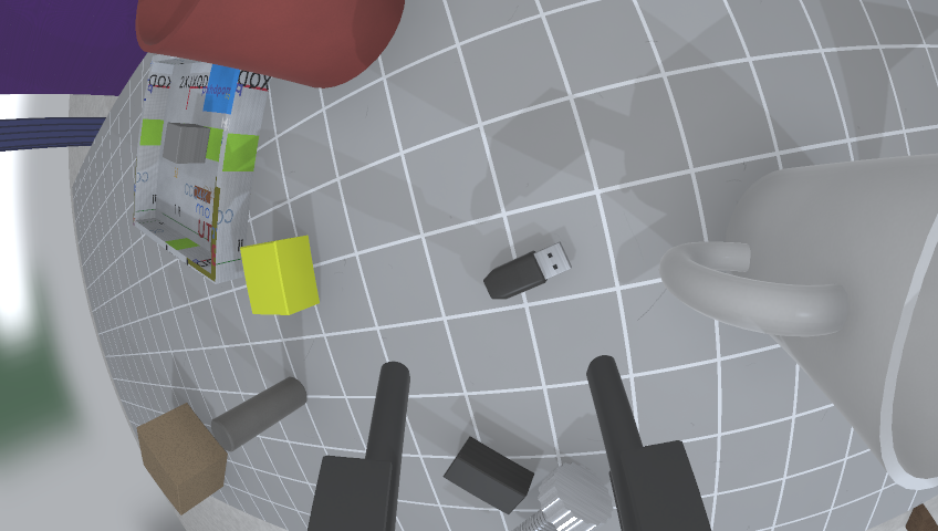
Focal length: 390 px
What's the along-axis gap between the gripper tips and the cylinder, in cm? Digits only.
2.5
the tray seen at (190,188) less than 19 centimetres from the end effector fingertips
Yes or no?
No
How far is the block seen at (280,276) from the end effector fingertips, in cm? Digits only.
13.0
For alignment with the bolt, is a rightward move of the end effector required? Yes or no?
Yes
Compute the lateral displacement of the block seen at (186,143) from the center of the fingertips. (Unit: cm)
left 21.1
